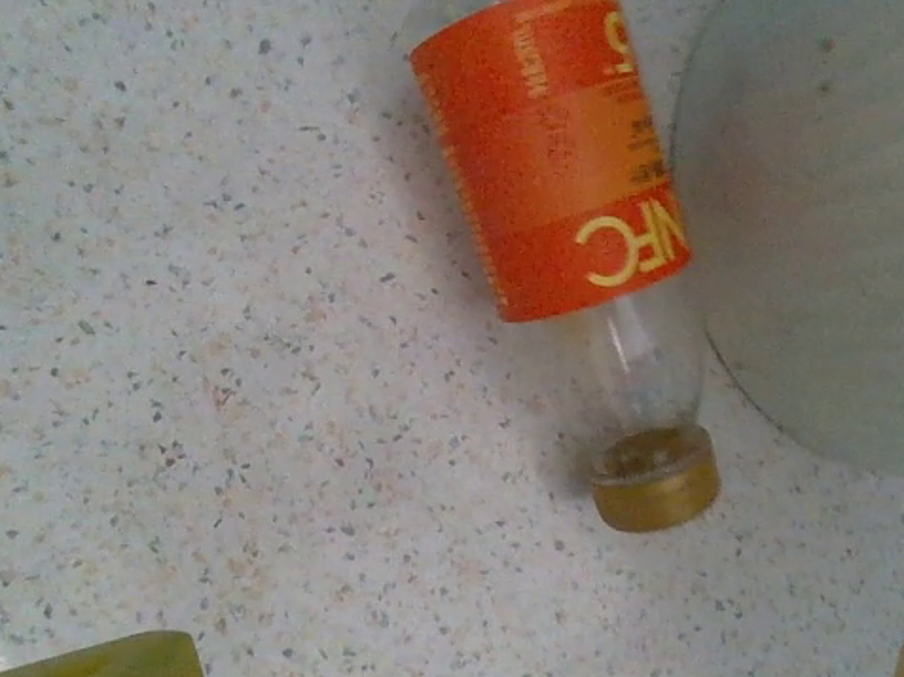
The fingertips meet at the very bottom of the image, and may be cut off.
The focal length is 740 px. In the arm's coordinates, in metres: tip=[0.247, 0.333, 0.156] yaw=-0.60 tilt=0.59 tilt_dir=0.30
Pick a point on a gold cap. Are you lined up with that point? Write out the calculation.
Gold cap: pixel (656, 482)
Going straight down, the gripper lands at: (362, 504)
Gap right in the image ≈ 0.076 m
Gap up in the image ≈ 0.007 m
Image right, in the arm's axes = (cos(yaw), sin(yaw)) = (cos(-0.60), sin(-0.60)) = (0.825, -0.565)
Image up, in the arm's axes = (-sin(yaw), cos(yaw)) = (0.565, 0.825)
Move = gap right * image right + gap up * image up = 0.076 * (0.825, -0.565) + 0.007 * (0.565, 0.825) = (0.067, -0.037) m
Goal = tip + move = (0.247, 0.333) + (0.067, -0.037) = (0.314, 0.296) m
Length of the move = sqrt(0.067^2 + (-0.037)^2) = 0.077 m
Lined up (within 0.02 m)? 0.077 >= 0.02, so no
